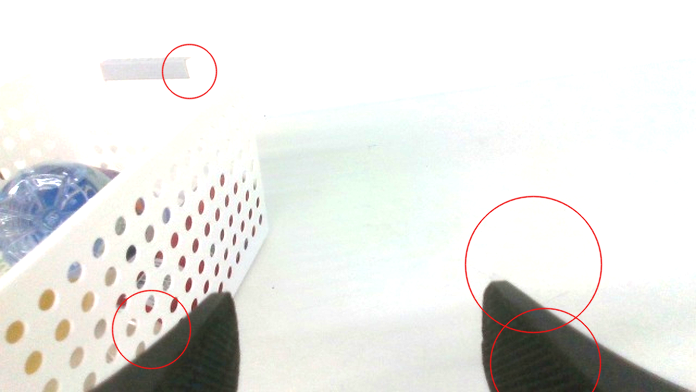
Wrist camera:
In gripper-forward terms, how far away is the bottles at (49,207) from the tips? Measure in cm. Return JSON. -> {"answer_cm": 16.7}
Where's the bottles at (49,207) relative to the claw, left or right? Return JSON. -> {"answer": "left"}
